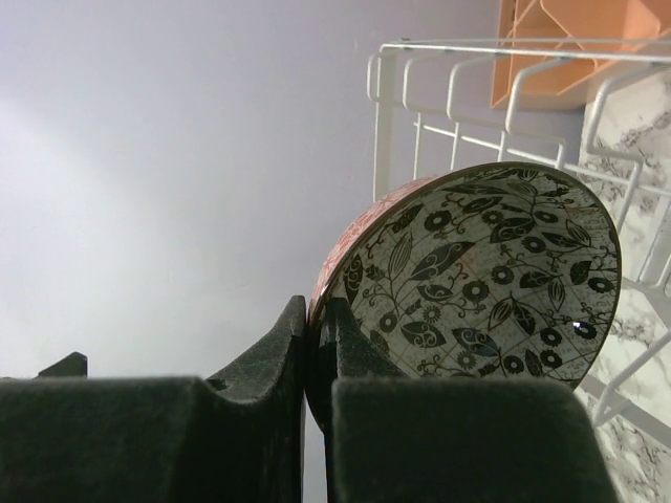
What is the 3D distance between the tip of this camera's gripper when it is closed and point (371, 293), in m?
0.027

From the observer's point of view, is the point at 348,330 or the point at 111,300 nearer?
the point at 348,330

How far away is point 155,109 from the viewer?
54.5 cm

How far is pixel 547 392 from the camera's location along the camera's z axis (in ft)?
0.112

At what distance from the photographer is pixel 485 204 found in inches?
6.32

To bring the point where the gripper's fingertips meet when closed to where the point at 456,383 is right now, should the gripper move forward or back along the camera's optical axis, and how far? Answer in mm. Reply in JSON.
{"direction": "back", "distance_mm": 115}

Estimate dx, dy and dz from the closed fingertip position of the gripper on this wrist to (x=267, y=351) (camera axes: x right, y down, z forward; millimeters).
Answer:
(-9, 4, -55)

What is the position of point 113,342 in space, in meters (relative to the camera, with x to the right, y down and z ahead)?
(-0.338, 0.134, 0.619)

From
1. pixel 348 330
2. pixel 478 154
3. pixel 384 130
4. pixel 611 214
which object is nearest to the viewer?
pixel 348 330

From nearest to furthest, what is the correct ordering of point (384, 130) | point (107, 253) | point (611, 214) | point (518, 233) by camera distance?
point (518, 233), point (384, 130), point (611, 214), point (107, 253)

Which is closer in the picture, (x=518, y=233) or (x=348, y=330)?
(x=348, y=330)

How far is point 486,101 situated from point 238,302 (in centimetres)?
41.2

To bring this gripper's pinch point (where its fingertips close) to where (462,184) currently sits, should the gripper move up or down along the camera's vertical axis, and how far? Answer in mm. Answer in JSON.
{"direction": "up", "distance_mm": 43}

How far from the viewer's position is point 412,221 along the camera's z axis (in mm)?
162

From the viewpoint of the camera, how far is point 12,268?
2.042ft

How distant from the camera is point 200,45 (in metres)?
0.524

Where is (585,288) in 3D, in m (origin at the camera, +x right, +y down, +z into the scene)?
(0.104, 0.015, 0.171)

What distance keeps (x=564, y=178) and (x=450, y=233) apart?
0.046 metres

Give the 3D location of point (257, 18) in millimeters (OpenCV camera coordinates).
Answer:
(-99, -292, 508)

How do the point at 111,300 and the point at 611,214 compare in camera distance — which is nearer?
the point at 611,214

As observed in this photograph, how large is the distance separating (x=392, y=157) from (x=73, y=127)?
43.8 cm

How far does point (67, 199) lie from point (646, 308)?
688 millimetres

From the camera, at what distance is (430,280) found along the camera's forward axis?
0.178m

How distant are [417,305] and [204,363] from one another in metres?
0.502

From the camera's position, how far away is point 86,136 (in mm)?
563

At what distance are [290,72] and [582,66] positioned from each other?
320mm

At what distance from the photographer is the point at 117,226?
0.582 meters
